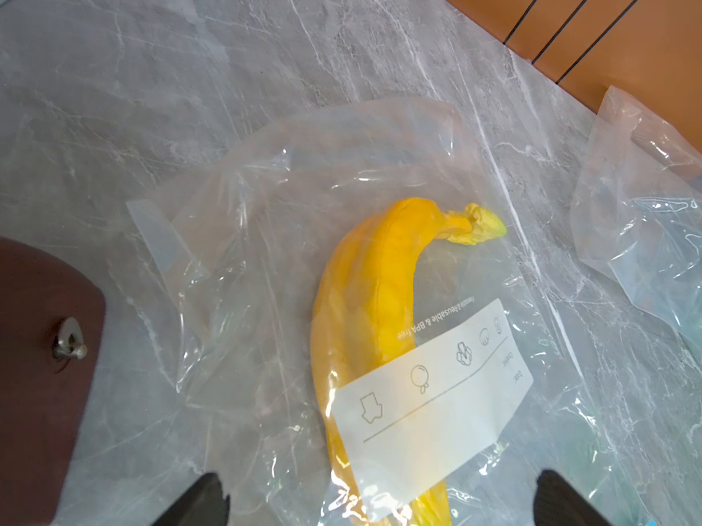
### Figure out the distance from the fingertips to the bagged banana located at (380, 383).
Roughly 68mm

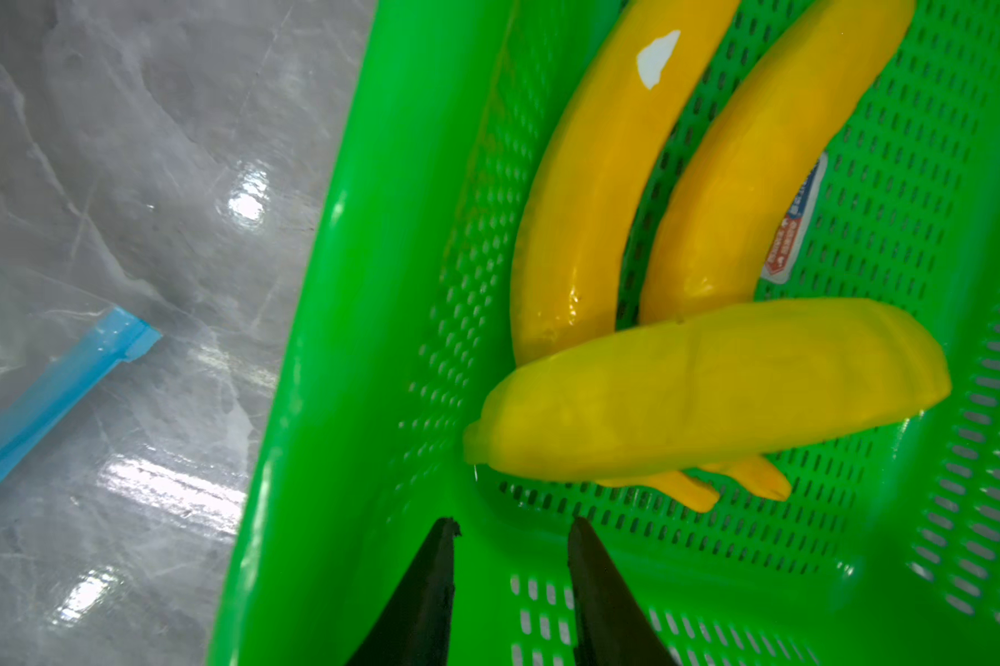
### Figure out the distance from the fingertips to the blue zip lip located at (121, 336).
Roughly 164mm

